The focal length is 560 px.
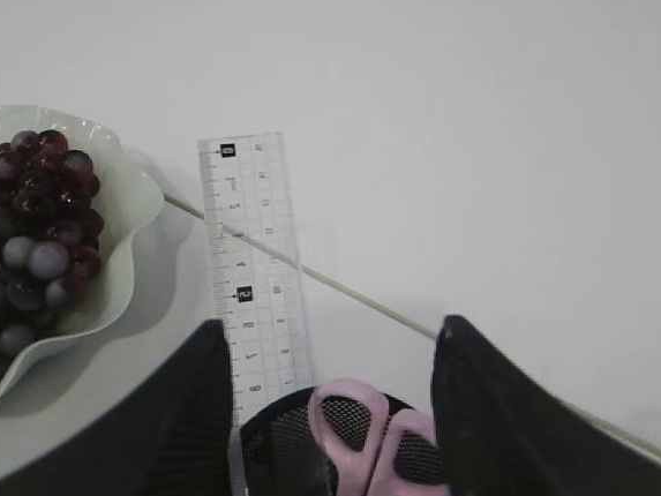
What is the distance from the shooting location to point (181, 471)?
8.7 centimetres

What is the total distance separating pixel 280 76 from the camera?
49.7 centimetres

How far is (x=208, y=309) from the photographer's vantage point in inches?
13.33

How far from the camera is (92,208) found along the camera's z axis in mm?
345

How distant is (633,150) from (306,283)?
0.29 meters

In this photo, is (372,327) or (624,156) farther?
(624,156)

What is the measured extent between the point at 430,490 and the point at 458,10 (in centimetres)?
52.5

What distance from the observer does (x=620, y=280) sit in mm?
359

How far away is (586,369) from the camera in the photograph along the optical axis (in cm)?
31.9

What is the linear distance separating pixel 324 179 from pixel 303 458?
0.808 ft

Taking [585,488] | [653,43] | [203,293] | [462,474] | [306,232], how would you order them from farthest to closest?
[653,43] → [306,232] → [203,293] → [462,474] → [585,488]

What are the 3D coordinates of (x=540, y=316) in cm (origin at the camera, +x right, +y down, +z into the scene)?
(12.5, 4.1, 34.1)

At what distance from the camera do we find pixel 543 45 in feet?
1.78

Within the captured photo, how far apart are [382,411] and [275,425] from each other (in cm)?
3.8

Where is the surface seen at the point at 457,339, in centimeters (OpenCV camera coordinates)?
(2.3, 1.7, 10.6)

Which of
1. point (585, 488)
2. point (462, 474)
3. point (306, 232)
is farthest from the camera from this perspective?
point (306, 232)

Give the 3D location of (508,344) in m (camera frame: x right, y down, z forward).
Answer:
(0.102, 0.055, 0.328)

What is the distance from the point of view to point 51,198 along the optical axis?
0.31m

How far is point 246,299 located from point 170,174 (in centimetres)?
25.2

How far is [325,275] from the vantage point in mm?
358

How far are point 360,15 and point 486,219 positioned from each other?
29.4 cm

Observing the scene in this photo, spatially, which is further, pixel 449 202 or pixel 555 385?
pixel 449 202

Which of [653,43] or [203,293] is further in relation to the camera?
[653,43]
